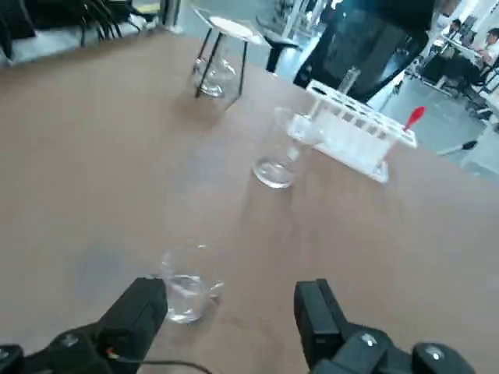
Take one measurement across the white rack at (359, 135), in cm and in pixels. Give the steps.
Physical size ~ 11.7 cm
Edge pixels: (338, 160), (367, 106)
Size in the image = sqrt((367 - 338)**2 + (160 - 106)**2) = 61 px
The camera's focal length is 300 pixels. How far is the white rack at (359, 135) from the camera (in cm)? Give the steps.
Depth = focal length * physical size / size in the image = 300 * 11.7 / 61 = 57.5 cm
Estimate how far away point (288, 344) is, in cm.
28.7
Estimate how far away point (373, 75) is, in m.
1.424
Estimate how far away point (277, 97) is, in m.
0.727
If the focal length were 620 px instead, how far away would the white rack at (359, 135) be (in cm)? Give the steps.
Depth = focal length * physical size / size in the image = 620 * 11.7 / 61 = 118.9 cm
